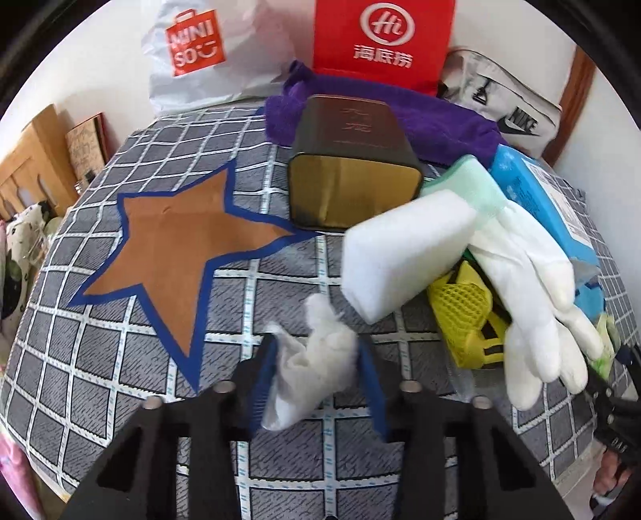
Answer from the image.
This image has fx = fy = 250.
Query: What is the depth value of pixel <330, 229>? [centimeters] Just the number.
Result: 16.9
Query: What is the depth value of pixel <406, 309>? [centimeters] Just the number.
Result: 13.9
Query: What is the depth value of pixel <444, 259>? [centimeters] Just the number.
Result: 11.8
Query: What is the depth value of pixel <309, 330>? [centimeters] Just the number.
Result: 12.9
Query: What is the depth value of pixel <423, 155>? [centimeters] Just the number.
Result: 22.3
